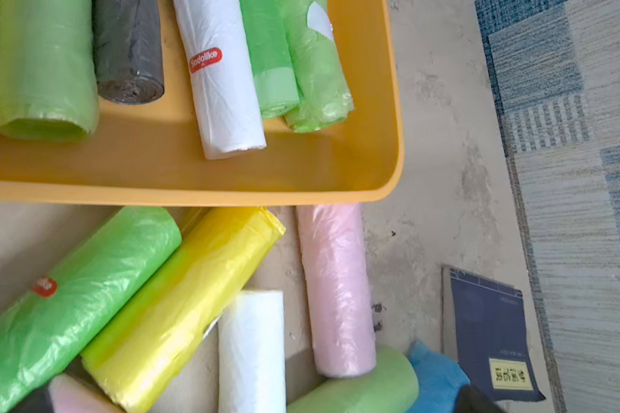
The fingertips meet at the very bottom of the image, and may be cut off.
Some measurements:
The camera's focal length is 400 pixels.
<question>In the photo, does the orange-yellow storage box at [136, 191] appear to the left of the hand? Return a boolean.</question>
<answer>True</answer>
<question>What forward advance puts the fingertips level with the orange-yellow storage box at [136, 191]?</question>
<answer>106 millimetres</answer>
